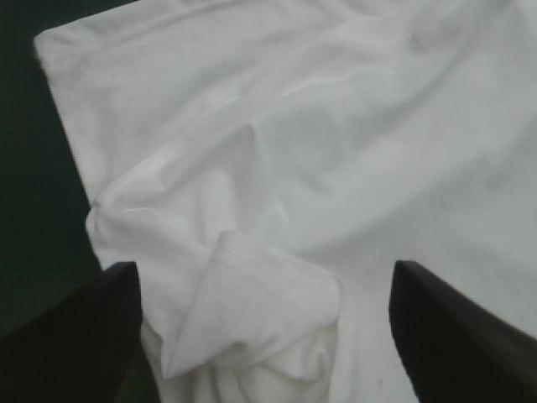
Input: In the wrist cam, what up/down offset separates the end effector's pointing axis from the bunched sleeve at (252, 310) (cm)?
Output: down by 7.1
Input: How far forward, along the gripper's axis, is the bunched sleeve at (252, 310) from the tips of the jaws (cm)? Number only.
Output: 8.1
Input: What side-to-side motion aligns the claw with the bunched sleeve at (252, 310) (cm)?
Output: left by 0.7
